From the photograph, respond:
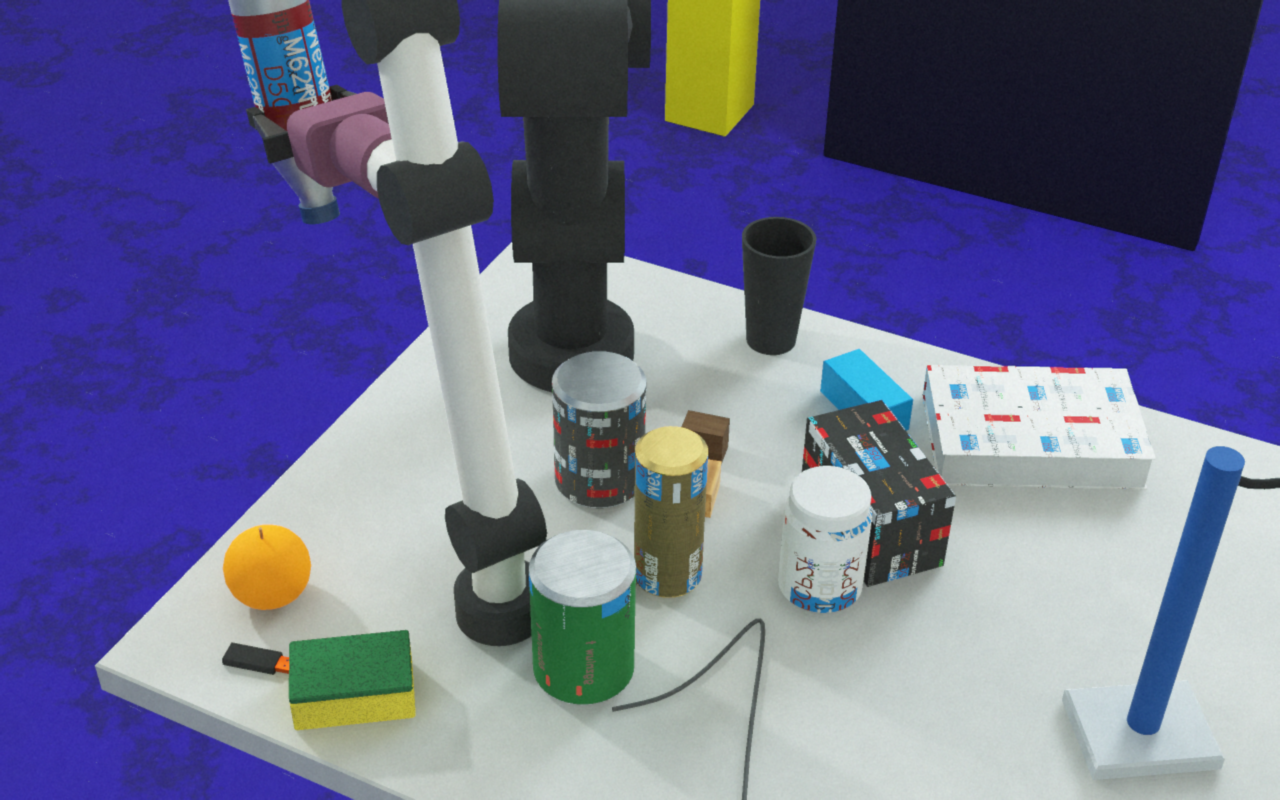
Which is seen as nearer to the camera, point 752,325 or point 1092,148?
point 752,325

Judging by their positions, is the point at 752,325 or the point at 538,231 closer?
the point at 538,231

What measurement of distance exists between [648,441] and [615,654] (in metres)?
0.157

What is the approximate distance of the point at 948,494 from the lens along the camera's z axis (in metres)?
1.274

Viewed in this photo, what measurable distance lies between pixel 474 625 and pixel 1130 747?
47.2 centimetres

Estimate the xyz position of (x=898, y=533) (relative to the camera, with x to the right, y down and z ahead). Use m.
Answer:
(0.195, 0.101, 1.276)

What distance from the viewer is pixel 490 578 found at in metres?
1.222

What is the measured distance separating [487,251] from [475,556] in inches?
71.16

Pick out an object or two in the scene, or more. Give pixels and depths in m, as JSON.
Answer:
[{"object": "jar", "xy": [825, 539], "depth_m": 1.226}, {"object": "sponge", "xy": [351, 680], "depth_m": 1.178}]

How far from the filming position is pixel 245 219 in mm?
3018

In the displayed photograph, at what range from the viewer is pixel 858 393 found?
56.29 inches

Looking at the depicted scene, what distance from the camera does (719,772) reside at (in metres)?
1.164

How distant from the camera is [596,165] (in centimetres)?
132.7

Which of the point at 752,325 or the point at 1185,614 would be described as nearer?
the point at 1185,614

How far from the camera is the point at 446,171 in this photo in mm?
1037

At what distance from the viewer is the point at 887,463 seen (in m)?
1.300

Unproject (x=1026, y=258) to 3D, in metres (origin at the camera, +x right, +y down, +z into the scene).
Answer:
(0.677, -0.248, 2.954)

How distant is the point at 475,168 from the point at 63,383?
180.4 centimetres
